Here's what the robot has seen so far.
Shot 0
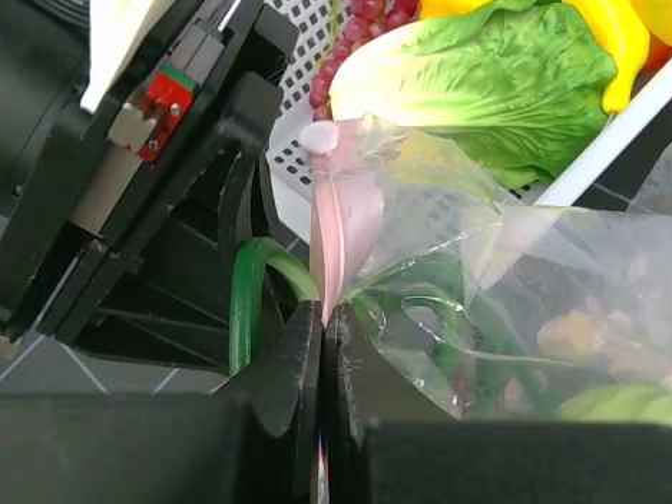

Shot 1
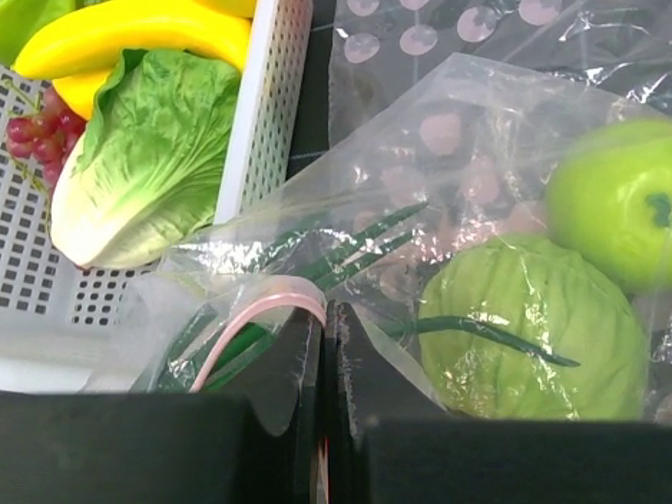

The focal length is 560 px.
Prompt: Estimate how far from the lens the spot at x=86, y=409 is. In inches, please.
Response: 1.3

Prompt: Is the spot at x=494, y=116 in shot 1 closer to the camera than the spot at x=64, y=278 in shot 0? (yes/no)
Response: no

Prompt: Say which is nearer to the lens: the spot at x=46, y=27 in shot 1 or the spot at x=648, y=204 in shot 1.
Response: spot at x=648, y=204 in shot 1

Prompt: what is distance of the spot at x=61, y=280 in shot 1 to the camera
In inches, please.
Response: 17.7

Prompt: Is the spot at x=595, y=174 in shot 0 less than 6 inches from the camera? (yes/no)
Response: no

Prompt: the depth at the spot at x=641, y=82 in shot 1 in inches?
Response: 12.1

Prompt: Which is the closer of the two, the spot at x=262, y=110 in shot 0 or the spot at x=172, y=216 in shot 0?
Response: spot at x=262, y=110 in shot 0

